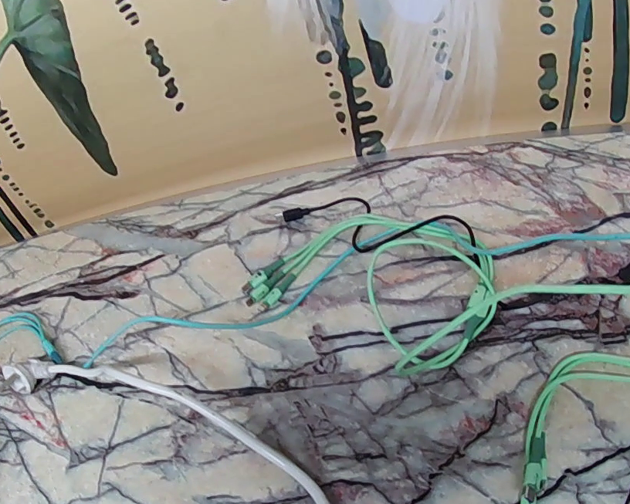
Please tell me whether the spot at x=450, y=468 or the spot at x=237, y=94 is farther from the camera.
the spot at x=237, y=94

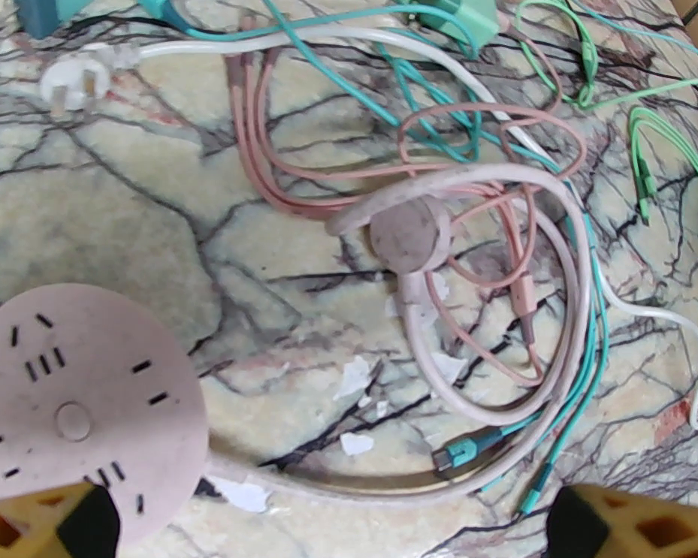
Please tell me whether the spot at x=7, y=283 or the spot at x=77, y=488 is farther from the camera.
the spot at x=7, y=283

